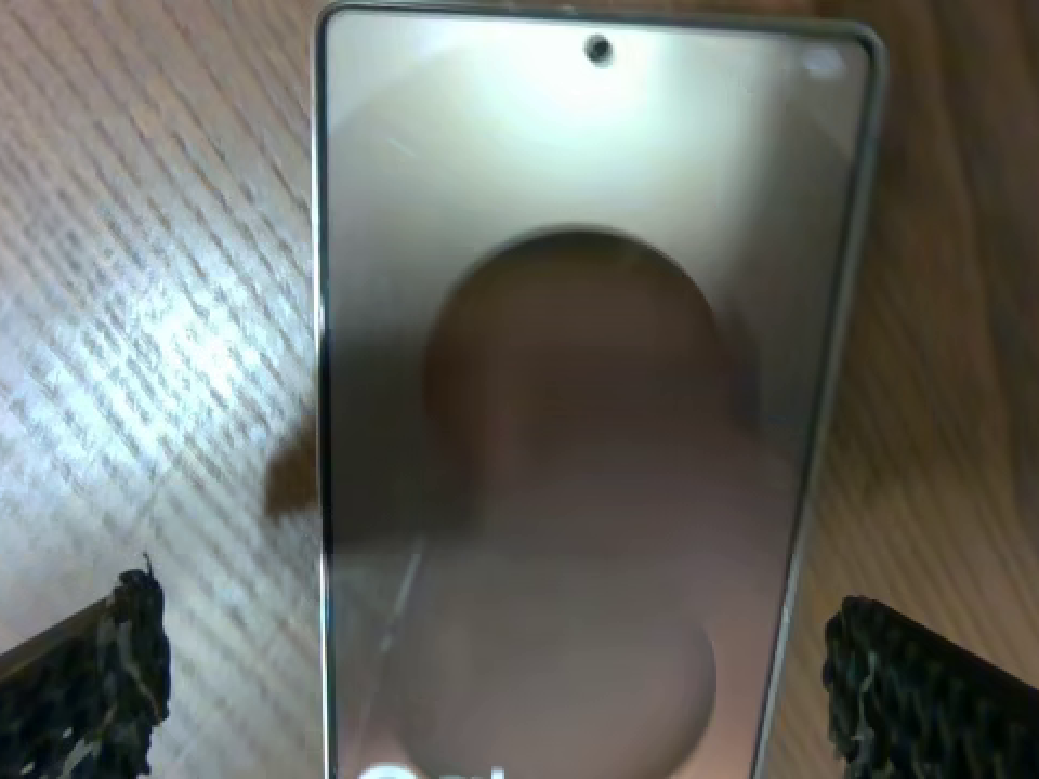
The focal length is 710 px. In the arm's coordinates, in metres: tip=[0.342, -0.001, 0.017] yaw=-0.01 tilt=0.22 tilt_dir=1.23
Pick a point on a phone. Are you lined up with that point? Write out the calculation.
Phone: at (592, 172)
Where the gripper would land: (497, 545)
Error right in the image: about 0.014 m
Error up in the image: about 0.062 m
Image right, in the arm's axes = (cos(yaw), sin(yaw)) = (cos(-0.01), sin(-0.01)) = (1.000, -0.010)
Image up, in the arm's axes = (-sin(yaw), cos(yaw)) = (0.010, 1.000)
Move = error right * image right + error up * image up = 0.014 * (1.000, -0.010) + 0.062 * (0.010, 1.000) = (0.015, 0.062) m
New position = tip + move = (0.342, -0.001) + (0.015, 0.062) = (0.357, 0.061) m
Distance to move = sqrt(0.015^2 + 0.062^2) = 0.064 m
Lined up (within 0.02 m)? 0.064 >= 0.02, so no
